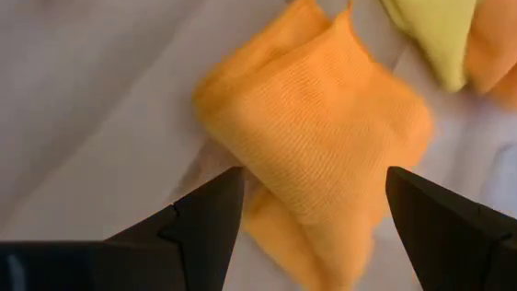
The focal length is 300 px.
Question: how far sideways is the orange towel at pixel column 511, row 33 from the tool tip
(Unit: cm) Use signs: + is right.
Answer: +16.0

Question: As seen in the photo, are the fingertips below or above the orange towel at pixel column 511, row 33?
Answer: below

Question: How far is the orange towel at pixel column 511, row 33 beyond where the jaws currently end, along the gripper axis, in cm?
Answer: 14.5

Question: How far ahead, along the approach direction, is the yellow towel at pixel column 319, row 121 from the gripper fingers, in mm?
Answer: 43

